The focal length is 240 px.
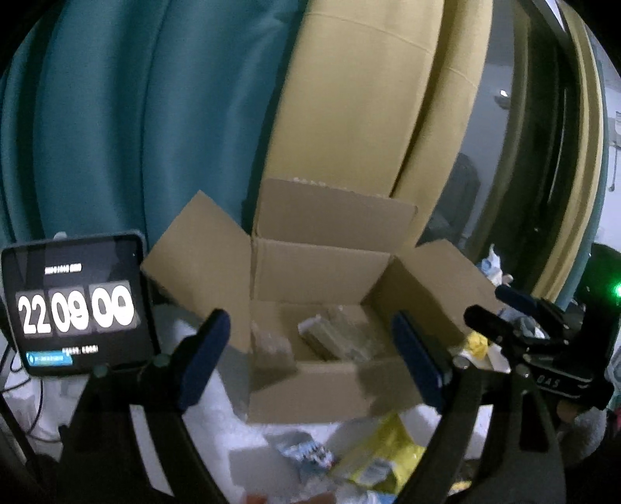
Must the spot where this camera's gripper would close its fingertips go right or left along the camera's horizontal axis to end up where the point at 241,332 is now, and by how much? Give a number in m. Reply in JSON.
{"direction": "left", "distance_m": 0.060}

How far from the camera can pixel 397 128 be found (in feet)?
0.96

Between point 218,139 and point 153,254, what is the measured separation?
0.20 meters

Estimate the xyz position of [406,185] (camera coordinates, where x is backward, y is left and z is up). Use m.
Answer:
(-0.354, -0.158, 0.104)

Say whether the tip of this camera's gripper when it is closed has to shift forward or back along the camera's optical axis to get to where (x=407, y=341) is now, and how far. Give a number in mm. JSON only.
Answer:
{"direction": "back", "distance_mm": 41}

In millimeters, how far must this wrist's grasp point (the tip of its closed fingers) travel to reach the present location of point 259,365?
85

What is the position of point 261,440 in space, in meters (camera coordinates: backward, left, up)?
(-0.209, 0.056, -0.223)

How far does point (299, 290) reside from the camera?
1.439ft

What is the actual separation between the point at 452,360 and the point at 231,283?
213 millimetres

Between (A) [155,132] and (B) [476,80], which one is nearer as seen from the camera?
(A) [155,132]

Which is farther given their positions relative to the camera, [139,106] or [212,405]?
[212,405]

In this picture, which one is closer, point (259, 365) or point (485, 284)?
point (259, 365)

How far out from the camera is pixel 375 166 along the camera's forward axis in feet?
1.08

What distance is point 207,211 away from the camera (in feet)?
0.94

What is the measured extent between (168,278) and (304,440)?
0.24 metres

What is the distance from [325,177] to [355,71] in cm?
16.0

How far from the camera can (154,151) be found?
7.90 inches

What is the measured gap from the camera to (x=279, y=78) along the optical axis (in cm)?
26.7

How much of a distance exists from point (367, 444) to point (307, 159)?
1.239 feet

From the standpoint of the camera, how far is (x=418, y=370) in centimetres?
7.7

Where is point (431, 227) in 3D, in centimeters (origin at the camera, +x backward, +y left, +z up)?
(-70.9, -40.0, 7.4)

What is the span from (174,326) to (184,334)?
24mm

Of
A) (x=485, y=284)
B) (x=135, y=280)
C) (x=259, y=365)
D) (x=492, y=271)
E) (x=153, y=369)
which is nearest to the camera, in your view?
(x=153, y=369)

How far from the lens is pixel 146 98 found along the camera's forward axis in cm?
17.0

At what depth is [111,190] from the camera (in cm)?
22.5

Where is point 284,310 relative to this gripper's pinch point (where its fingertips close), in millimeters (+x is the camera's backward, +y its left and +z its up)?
(-296, 46, -76)

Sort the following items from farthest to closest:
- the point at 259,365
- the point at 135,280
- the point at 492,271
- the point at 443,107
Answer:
the point at 492,271, the point at 443,107, the point at 135,280, the point at 259,365
